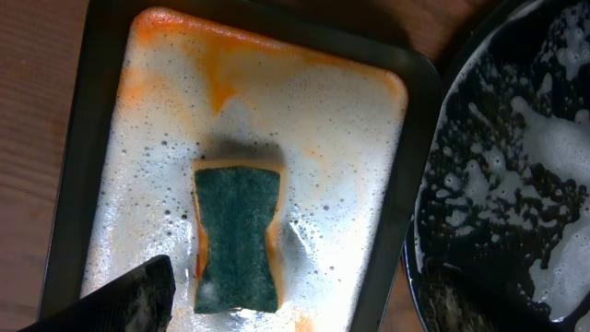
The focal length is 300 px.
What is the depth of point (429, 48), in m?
0.21
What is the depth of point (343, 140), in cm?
19.2
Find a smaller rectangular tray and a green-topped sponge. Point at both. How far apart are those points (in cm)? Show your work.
Smaller rectangular tray: pixel (78, 184), depth ≈ 17.3 cm
Green-topped sponge: pixel (237, 237), depth ≈ 17.0 cm
Gap in the image plane ≈ 9.8 cm
Depth gap = 17.3 − 17.0 = 0.3 cm
Total distance = √(gap in the image plane² + depth gap²) = √(9.8² + 0.3²) = 9.8 cm
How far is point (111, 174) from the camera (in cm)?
17.5
